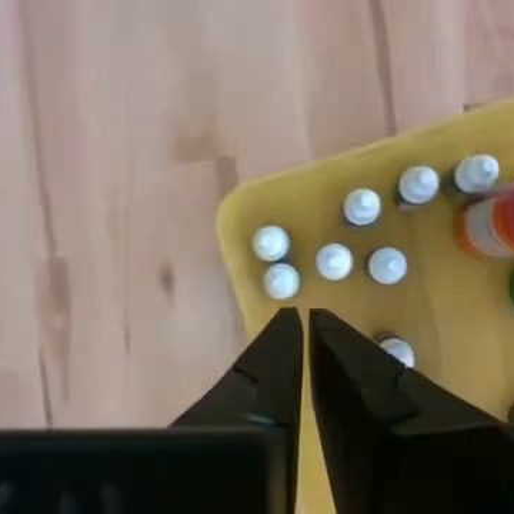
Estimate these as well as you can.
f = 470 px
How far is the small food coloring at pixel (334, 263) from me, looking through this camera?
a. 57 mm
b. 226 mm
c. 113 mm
b
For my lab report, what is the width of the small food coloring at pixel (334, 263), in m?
0.018 m
